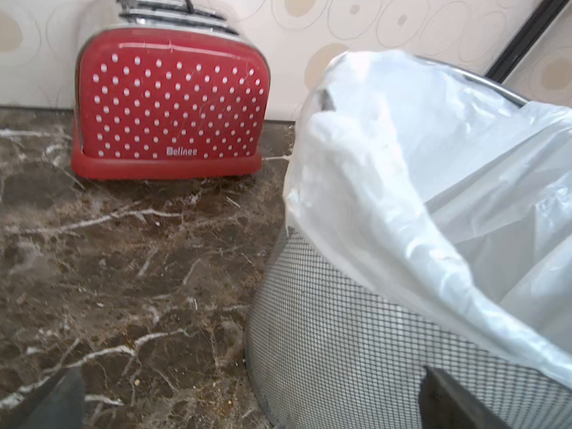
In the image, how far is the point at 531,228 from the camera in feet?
0.995

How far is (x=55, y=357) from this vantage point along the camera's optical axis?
312mm

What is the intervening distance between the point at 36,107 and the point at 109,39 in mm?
267

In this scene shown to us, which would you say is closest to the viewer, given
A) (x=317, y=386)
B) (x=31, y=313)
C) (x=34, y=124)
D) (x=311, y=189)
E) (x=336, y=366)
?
(x=311, y=189)

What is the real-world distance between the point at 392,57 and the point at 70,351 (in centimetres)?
38.4

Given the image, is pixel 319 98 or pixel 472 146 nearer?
pixel 319 98

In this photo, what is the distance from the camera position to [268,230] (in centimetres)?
49.9

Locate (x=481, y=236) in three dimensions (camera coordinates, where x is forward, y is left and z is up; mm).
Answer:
(345, -184, -18)

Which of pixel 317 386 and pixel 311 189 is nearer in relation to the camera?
pixel 311 189

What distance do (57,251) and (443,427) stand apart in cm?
41.6

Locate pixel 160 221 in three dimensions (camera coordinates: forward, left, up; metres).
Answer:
(0.443, 0.170, -0.008)

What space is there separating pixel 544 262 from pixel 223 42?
382 mm

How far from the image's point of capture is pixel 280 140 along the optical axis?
646 millimetres

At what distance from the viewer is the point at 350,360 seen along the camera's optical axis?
0.234 metres

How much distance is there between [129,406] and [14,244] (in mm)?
216

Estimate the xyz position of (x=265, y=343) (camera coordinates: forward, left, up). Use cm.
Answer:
(31.6, 2.1, -11.0)

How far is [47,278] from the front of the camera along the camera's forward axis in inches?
13.78

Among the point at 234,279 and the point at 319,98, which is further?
the point at 234,279

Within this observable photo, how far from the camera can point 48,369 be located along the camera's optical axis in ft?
1.000

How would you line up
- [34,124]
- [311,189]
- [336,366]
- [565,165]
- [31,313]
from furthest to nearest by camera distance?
[34,124] → [31,313] → [565,165] → [336,366] → [311,189]

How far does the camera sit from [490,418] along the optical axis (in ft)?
0.252

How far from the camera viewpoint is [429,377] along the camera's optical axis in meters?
0.093

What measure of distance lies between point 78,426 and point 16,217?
401 mm
